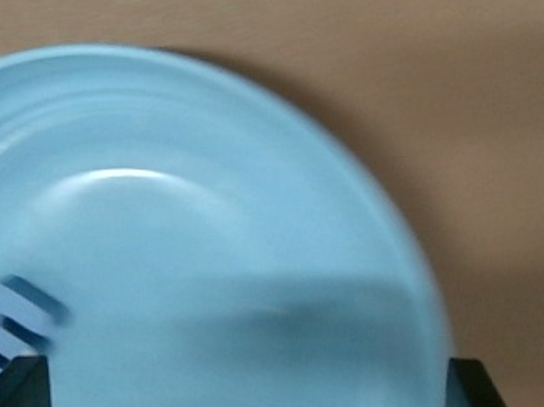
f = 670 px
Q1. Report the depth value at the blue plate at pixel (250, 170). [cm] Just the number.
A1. 20.3

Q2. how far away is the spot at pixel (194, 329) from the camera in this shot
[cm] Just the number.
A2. 22.2

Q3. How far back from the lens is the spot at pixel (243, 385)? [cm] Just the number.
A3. 22.3

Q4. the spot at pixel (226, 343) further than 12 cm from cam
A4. Yes

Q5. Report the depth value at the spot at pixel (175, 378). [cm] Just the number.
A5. 22.7

